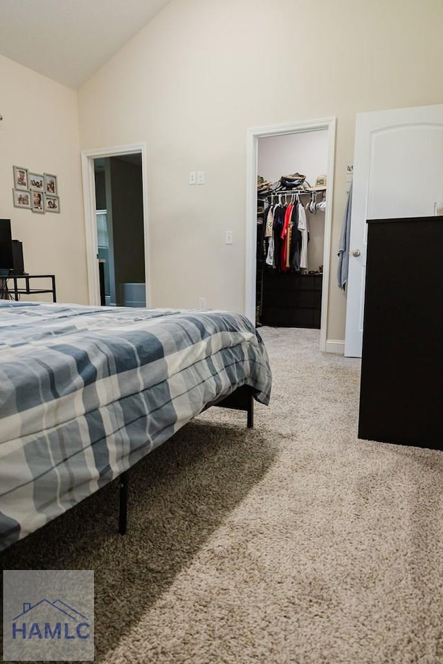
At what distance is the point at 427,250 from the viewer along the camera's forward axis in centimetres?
174

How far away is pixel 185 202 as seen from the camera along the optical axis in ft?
14.0

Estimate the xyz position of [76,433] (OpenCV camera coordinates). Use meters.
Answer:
(-0.31, 0.22, 0.94)

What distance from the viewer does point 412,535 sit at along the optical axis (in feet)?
4.05

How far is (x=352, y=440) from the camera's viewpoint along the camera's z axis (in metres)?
1.91

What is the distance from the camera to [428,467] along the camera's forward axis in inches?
64.9

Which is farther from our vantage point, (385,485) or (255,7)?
(255,7)

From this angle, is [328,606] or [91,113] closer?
[328,606]

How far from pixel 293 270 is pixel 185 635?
4.77 metres

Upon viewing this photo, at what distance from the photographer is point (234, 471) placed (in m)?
1.62

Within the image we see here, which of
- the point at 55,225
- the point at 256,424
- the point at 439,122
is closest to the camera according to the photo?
the point at 256,424

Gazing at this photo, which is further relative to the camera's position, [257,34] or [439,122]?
[257,34]

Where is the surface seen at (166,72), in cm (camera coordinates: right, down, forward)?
(-52, -243, 416)

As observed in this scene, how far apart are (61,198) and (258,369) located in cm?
355

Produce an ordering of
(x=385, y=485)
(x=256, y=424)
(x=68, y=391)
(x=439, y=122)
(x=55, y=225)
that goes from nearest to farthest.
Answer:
(x=68, y=391) < (x=385, y=485) < (x=256, y=424) < (x=439, y=122) < (x=55, y=225)

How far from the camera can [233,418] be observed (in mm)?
2160

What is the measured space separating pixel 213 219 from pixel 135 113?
1.34 meters

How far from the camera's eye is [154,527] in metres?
1.26

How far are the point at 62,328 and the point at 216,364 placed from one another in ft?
1.68

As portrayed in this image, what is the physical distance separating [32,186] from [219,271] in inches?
75.8

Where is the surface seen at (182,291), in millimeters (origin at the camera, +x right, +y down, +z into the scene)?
(-388, -401, 4402)

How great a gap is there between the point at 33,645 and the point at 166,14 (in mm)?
4782

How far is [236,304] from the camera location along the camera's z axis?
4195 millimetres
